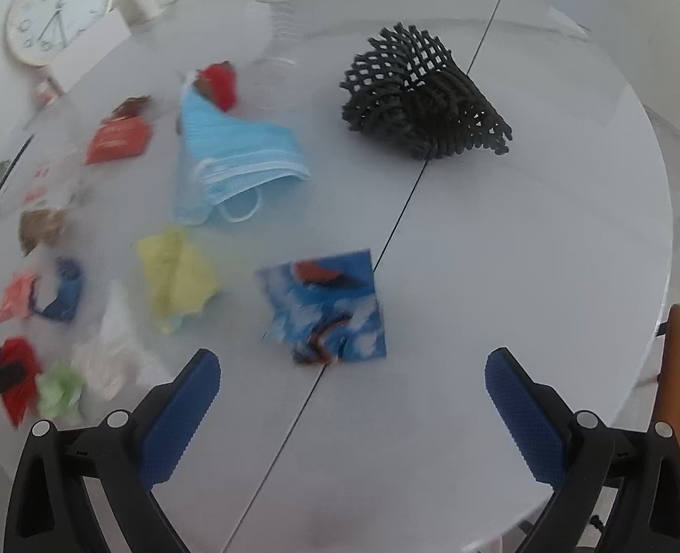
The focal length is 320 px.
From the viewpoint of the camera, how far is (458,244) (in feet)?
0.597

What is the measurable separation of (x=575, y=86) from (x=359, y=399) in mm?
373

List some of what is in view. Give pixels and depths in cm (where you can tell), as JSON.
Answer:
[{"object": "blue printed wrapper", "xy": [327, 310], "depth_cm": 13.7}, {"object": "red paper", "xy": [21, 399]}, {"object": "tabletop", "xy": [508, 258], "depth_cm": 17.5}, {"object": "face mask", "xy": [232, 153], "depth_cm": 16.3}]

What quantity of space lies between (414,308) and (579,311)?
4.27 inches

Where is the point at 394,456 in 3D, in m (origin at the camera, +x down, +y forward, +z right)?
(0.093, 0.144, 0.027)

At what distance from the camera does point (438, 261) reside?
17.9 centimetres

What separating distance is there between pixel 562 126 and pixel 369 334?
25.3cm

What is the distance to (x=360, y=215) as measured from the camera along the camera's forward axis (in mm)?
195

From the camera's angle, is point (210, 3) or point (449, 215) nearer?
point (449, 215)

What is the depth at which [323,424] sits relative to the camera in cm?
15.4

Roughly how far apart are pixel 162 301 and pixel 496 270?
0.197 metres

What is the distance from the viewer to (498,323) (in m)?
0.163

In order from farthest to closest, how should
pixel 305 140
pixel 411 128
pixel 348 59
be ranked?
pixel 348 59
pixel 305 140
pixel 411 128

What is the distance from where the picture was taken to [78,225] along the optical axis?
0.737ft

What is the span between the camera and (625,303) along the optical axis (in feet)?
0.503

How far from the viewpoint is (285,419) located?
0.156m

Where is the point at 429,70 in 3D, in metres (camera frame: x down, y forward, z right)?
(-0.140, 0.180, 0.060)

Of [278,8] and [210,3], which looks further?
[210,3]
